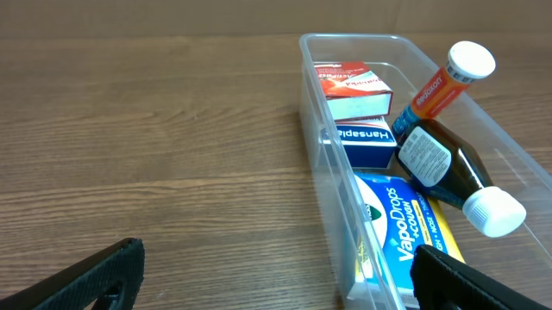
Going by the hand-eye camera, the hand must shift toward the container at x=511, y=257 down.
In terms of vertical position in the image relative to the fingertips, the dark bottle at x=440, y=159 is further up.
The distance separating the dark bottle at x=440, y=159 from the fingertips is 19 centimetres.
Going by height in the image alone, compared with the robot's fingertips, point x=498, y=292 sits lower.
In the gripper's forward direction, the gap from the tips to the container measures 11 centimetres.
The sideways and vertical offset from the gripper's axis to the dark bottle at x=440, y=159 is 13 centimetres to the right and 3 centimetres down.
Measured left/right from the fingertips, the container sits 20 centimetres to the right.
